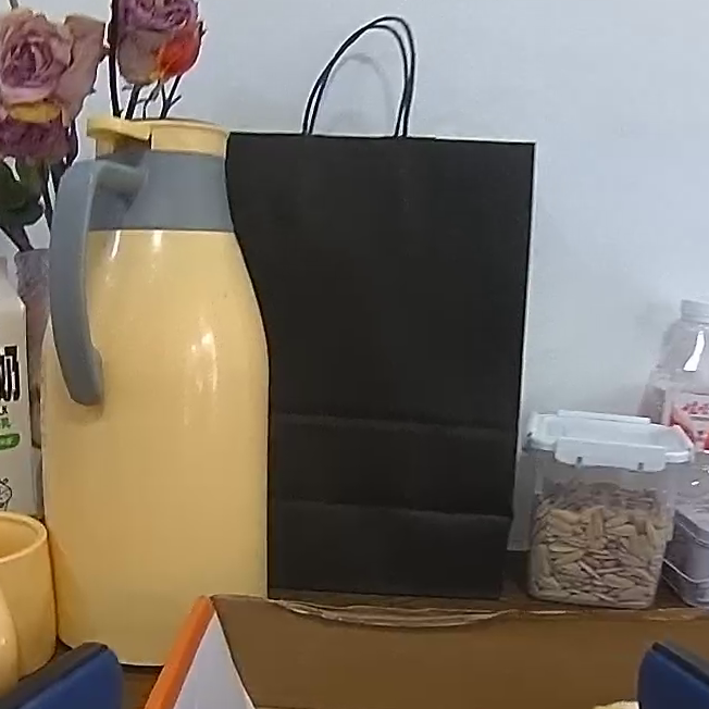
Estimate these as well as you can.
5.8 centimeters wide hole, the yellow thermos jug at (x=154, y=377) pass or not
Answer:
No.
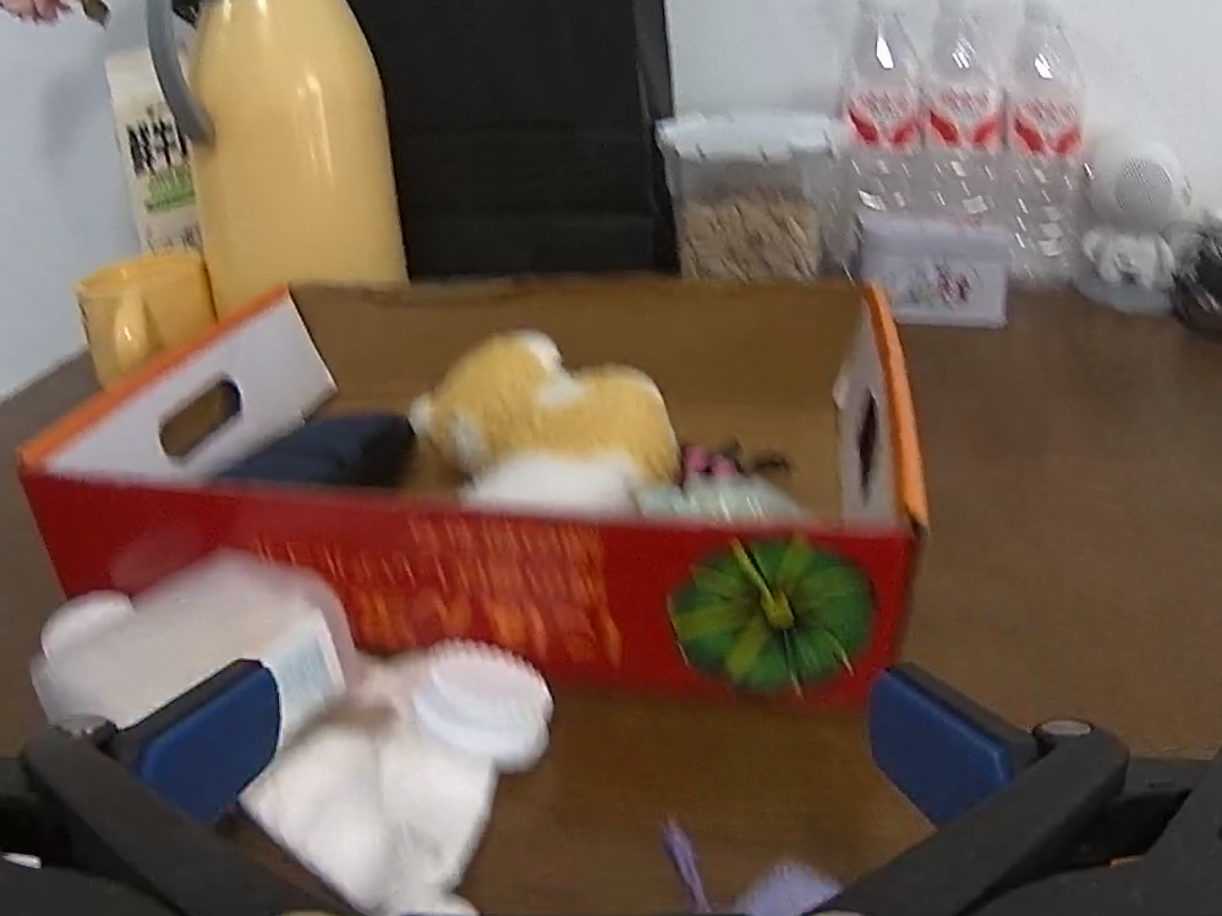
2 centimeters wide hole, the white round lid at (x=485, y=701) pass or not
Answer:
No.
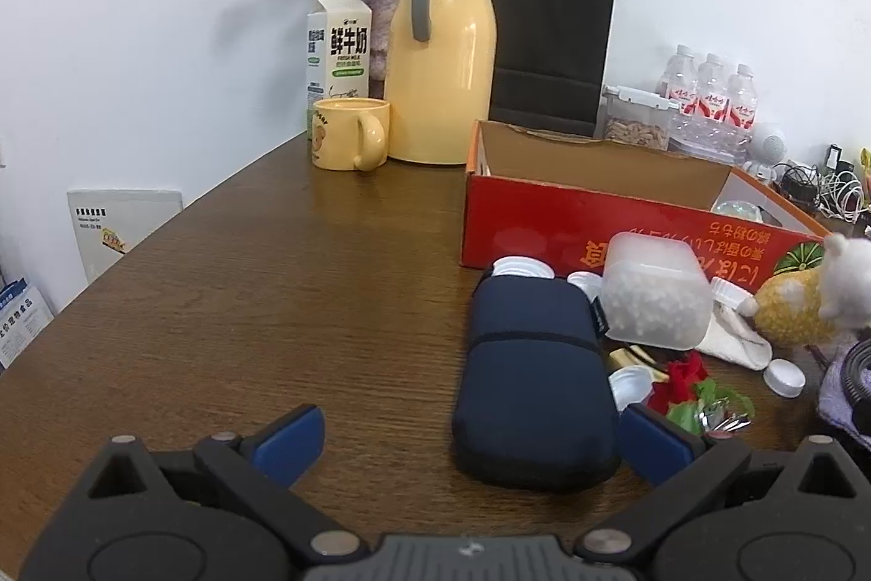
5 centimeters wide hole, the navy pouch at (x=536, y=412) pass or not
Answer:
No.
